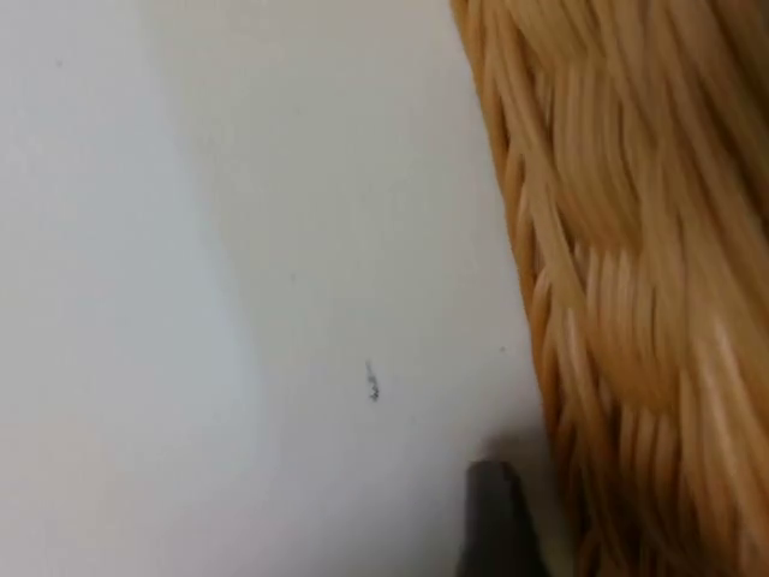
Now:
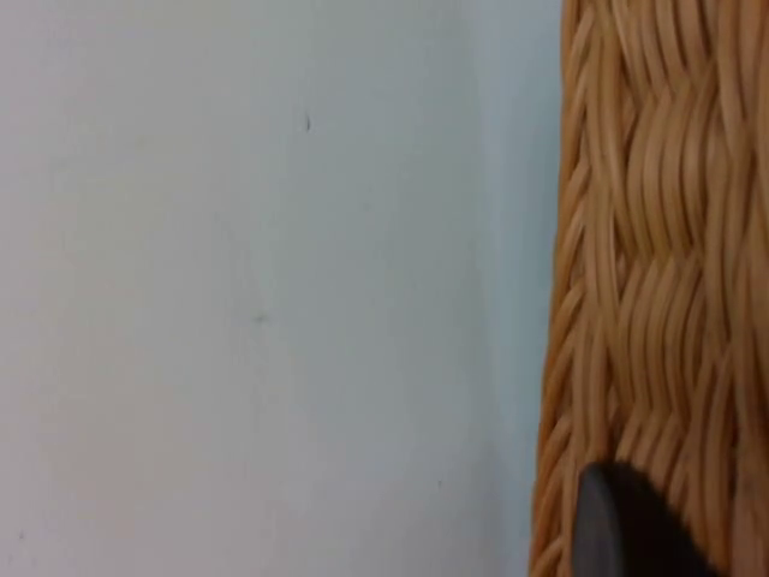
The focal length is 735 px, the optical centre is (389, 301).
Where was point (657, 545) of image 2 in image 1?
on the gripper
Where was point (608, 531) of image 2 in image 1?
on the gripper
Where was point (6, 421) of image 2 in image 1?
out of view
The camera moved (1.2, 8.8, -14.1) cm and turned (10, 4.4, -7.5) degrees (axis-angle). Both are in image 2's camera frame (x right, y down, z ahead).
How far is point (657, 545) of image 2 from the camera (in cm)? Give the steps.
Same point in image 1: it moves with the camera, so can't triangulate
Depth ≈ 8.7 cm
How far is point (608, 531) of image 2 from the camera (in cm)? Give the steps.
Same point in image 1: it moves with the camera, so can't triangulate
Depth ≈ 9.7 cm
